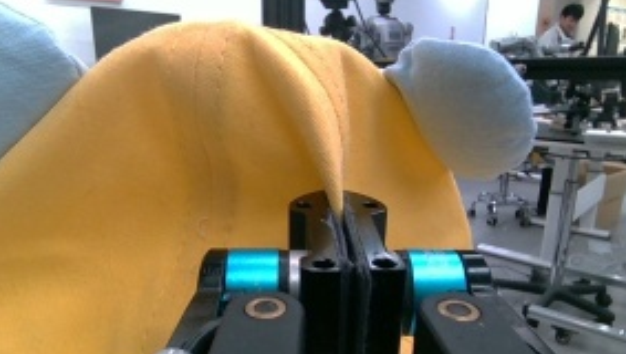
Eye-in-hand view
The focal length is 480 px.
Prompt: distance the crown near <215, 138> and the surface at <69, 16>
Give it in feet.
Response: Going straight from the crown near <215, 138> to the surface at <69, 16> covers 10.6 ft.

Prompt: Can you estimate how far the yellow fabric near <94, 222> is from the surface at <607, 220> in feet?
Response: The yellow fabric near <94, 222> lies at a distance from the surface at <607, 220> of about 11.8 ft.

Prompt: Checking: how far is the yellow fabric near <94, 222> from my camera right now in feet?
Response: The distance between the lens and the yellow fabric near <94, 222> is 0.4 ft.

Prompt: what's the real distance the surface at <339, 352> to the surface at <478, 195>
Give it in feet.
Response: The straight-line distance between the surface at <339, 352> and the surface at <478, 195> is 12.0 ft.

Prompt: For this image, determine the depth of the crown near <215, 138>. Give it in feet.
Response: Looking through the camera, the crown near <215, 138> is about 0.4 ft away.

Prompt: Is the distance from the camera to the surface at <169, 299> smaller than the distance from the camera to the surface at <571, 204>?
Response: yes

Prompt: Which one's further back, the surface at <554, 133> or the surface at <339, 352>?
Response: As for the surface at <554, 133> and the surface at <339, 352>, the farther away is the surface at <554, 133>.

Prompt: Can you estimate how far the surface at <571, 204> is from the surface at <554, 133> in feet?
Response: The 3D distance between the surface at <554, 133> and the surface at <571, 204> comes to 1.3 ft.

